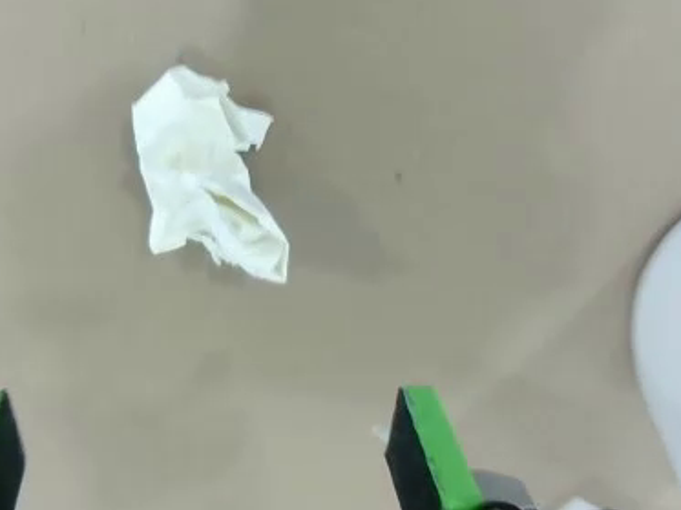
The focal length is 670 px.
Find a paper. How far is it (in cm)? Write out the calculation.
Pixel: (192, 132)
Edge pixels: (195, 73), (220, 261)
Apparent size = √((220 − 195)² + (261 − 73)²) = 190 px
Real size ≈ 6.8 cm
Depth = focal length × real size / apparent size = 670 × 6.8 / 190 = 24.0 cm
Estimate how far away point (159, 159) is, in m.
0.23
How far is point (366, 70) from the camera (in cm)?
22.1
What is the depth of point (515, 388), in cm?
27.9
